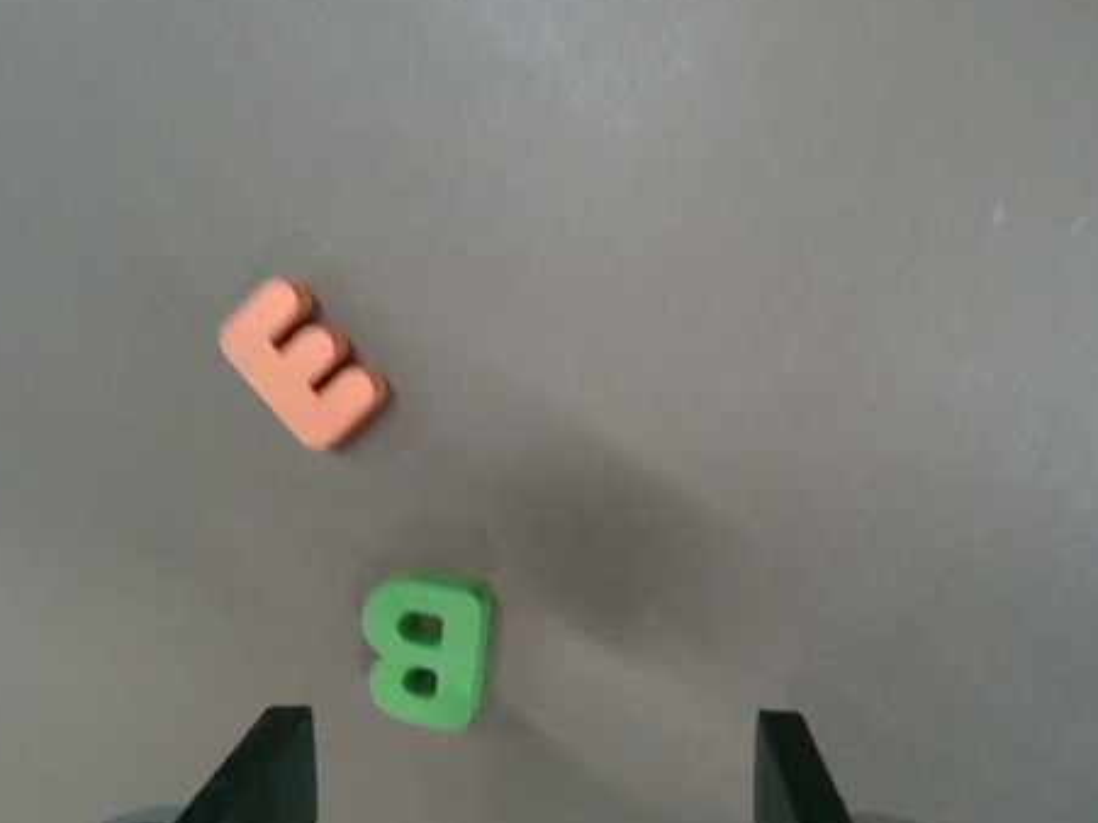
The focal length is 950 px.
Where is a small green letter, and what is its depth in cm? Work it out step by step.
Position in the image: (424, 619)
Edge pixels: (414, 720), (432, 573)
Apparent span = √((432 - 414)² + (720 - 573)²) = 148 px
True span ≈ 3.2 cm
Distance from the camera = focal length × true span / apparent span = 950 × 3.2 / 148 = 20.5 cm
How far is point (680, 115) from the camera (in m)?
0.177
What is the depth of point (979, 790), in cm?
19.1
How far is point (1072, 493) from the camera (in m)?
0.178
